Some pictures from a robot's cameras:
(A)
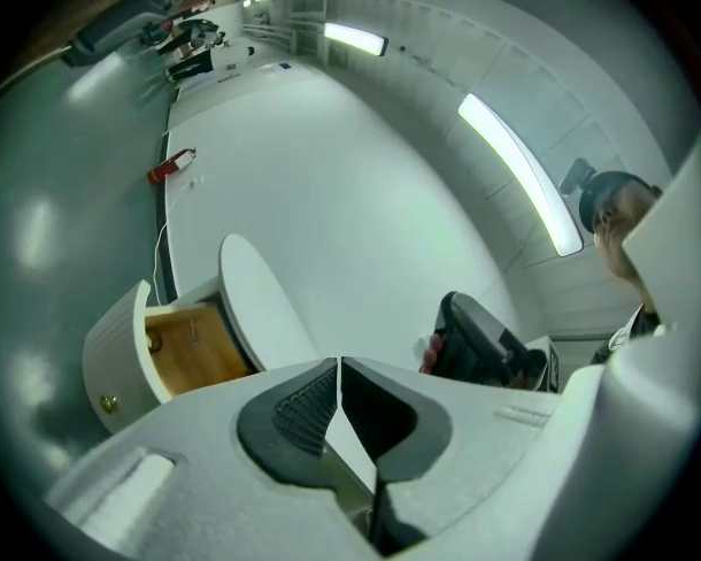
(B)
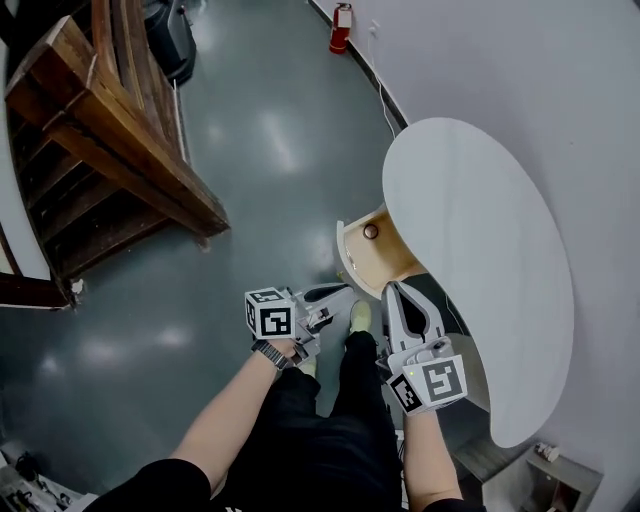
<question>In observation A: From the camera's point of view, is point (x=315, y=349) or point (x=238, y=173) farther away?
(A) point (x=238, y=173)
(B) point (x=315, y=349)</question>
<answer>A</answer>
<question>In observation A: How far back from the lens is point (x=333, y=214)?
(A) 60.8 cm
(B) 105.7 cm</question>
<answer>B</answer>
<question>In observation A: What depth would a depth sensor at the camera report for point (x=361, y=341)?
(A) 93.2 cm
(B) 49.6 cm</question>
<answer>A</answer>
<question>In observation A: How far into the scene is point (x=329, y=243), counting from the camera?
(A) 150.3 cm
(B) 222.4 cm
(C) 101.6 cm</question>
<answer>C</answer>
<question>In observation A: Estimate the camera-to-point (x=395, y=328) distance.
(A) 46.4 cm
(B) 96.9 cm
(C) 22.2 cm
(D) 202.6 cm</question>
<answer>B</answer>
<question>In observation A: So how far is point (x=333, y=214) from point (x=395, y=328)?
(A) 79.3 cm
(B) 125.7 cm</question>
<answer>A</answer>
